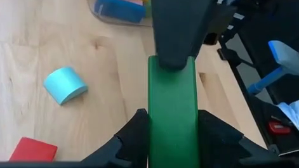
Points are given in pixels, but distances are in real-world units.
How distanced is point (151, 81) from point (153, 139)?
0.090ft

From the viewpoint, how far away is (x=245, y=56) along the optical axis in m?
2.023

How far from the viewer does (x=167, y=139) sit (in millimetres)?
91

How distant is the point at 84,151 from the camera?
0.652 ft

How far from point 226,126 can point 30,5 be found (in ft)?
0.921

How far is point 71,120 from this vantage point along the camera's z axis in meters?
0.209

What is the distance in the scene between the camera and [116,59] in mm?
278

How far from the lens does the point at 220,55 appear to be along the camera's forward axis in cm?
40.1

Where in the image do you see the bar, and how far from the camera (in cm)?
(172, 129), 9.3 cm

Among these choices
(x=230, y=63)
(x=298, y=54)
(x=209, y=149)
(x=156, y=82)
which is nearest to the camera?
(x=209, y=149)

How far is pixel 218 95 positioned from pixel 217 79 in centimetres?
3.7

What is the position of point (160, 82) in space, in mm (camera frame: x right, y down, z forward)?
(5, -1, 99)

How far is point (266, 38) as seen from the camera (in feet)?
6.696

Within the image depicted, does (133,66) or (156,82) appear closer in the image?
(156,82)

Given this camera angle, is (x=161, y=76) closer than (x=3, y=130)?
Yes

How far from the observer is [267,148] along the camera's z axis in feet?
1.059

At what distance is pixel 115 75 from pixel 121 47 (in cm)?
5.2

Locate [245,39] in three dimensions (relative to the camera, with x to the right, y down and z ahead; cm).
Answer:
(103.9, -47.9, 221.1)
